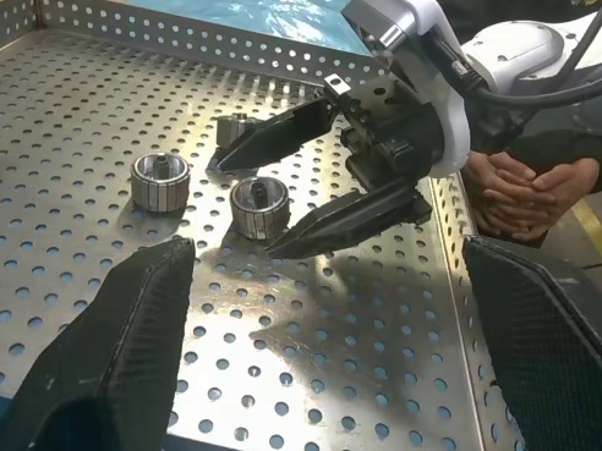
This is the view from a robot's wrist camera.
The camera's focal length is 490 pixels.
<question>Is the spot at pixel (251, 93) nearer than 20 cm to the camera or not?</question>
<answer>No.</answer>
<question>How far does the spot at pixel (267, 122) lie from the point of view of this shot (centimeters)? Roughly is fine.</question>
<answer>It's about 30 cm away.</answer>
<question>In this picture, how far from the camera is the spot at pixel (379, 47) (centimeters)? Roughly is fine.</question>
<answer>I'd say 21 cm.</answer>
<question>Tell which is farther away: the spot at pixel (403, 311) or the spot at pixel (354, 7).</question>
<answer>I think the spot at pixel (403, 311).</answer>
<question>Can you tell me whether the spot at pixel (228, 188) or the spot at pixel (229, 3) is closer to the camera?</question>
<answer>The spot at pixel (228, 188) is closer.</answer>
<question>How far do you reckon the spot at pixel (354, 7) is from the spot at pixel (229, 3) (centimeters)? Roughly is fine.</question>
<answer>Straight line: 47 cm.</answer>
